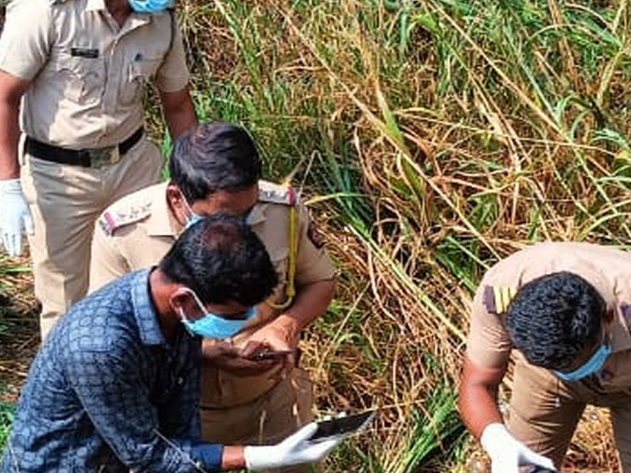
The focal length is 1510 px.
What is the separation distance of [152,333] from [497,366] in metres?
1.09

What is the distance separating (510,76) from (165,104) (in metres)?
1.35

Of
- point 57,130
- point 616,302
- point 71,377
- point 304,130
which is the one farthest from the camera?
point 304,130

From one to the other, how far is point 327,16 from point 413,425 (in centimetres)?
170

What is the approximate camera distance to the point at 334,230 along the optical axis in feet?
18.5

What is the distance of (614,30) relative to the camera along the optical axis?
5.78 meters

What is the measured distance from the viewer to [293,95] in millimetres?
5836

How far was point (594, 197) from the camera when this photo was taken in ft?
17.7

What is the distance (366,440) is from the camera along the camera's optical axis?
16.2ft

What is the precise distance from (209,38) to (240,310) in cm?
363

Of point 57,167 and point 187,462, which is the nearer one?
point 187,462

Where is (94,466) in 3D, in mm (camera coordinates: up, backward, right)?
(-504, -3306, -484)

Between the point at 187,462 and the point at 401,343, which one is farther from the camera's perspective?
the point at 401,343

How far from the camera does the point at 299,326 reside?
393cm

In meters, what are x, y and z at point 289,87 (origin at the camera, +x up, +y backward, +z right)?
(0.58, -5.86, -0.10)

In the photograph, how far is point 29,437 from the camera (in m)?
3.27

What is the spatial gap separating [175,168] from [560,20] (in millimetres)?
2464

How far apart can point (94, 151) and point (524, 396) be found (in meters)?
1.66

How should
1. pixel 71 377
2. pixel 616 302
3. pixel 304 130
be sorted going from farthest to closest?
pixel 304 130, pixel 616 302, pixel 71 377

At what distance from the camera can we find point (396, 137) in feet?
17.8

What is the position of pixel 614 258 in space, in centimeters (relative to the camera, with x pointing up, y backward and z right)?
(-5, -369, 74)

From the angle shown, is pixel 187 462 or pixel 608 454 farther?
pixel 608 454

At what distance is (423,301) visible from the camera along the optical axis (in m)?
5.34
